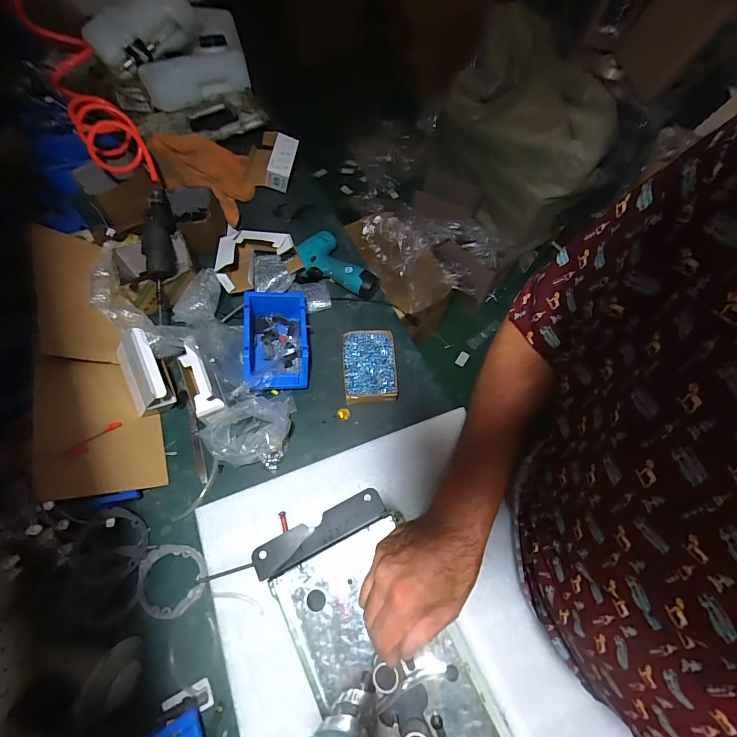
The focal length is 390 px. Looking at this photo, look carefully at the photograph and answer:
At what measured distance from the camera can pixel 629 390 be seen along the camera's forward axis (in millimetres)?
238

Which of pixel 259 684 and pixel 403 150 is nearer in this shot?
pixel 259 684

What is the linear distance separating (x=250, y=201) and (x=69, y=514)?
2.381 feet

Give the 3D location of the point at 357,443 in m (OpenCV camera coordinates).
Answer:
(-0.020, 0.138, 0.713)

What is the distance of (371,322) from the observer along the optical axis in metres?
0.83

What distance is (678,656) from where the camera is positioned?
0.774ft

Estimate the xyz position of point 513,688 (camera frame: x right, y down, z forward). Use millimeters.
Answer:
(209, 462, 559)

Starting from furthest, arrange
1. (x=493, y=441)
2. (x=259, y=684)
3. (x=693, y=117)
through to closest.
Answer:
(x=693, y=117) → (x=259, y=684) → (x=493, y=441)

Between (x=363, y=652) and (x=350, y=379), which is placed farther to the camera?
(x=350, y=379)

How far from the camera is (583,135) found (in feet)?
4.40

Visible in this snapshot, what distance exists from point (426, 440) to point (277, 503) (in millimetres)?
281

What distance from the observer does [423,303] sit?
1.55 meters

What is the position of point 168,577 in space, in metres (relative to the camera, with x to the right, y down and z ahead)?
(-0.316, 0.331, 0.612)

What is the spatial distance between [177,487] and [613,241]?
71.1cm

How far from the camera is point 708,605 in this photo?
193 mm

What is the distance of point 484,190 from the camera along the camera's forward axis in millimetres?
1519

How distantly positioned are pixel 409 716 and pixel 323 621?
11.1 cm

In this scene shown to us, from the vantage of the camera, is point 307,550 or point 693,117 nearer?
point 307,550

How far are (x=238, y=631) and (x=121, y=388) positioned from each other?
1.472 feet

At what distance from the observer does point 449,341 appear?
162.3 cm

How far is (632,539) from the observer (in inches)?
9.08

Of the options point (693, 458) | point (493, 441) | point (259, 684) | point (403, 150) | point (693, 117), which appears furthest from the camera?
point (403, 150)

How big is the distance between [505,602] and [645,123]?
154.3 cm
